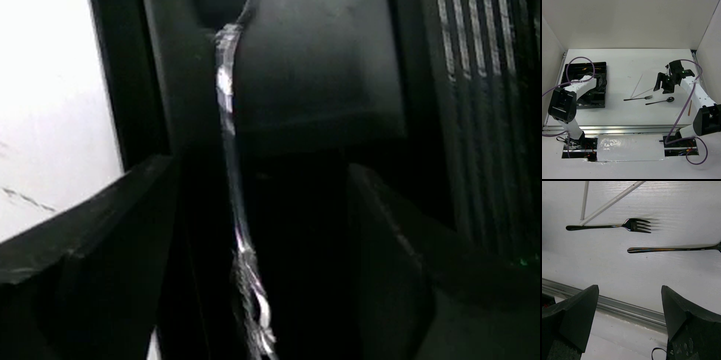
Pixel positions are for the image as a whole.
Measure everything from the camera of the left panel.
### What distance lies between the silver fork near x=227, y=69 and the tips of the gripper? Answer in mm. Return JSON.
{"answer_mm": 64}

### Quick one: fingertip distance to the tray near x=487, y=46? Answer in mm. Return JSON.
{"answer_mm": 97}

